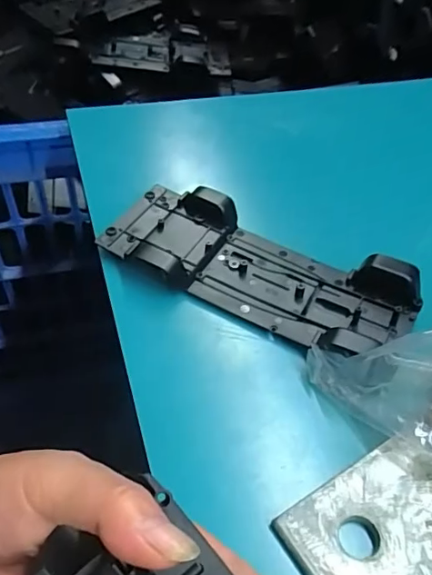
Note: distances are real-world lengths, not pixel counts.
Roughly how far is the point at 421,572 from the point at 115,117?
383 millimetres

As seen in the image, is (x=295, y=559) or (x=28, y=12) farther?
(x=28, y=12)

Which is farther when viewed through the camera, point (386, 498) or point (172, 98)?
point (172, 98)

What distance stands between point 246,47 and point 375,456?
0.55 metres

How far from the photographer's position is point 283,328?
0.981 ft

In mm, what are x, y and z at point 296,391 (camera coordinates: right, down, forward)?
(44, 58, 278)

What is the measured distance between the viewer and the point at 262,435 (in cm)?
25.9

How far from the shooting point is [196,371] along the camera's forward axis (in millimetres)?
278

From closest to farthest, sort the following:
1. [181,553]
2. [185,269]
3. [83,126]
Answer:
[181,553] < [185,269] < [83,126]

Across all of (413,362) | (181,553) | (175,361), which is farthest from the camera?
(175,361)

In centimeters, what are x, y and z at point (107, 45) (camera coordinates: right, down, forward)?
(-11.4, -25.4, 55.9)

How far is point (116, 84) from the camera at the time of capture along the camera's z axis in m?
0.56

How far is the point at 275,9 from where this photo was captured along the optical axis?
649 mm

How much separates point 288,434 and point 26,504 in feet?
0.45

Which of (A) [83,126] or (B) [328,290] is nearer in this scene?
(B) [328,290]

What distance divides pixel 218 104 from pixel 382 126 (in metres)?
0.15

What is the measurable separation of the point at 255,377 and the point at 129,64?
0.41m

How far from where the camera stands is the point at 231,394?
0.27 metres

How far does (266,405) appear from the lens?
0.885ft

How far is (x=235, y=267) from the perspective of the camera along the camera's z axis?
1.071 feet

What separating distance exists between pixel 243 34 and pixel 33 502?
2.019 ft

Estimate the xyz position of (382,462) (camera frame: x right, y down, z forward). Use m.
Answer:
(0.082, 0.087, 0.246)

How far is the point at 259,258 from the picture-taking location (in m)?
0.33
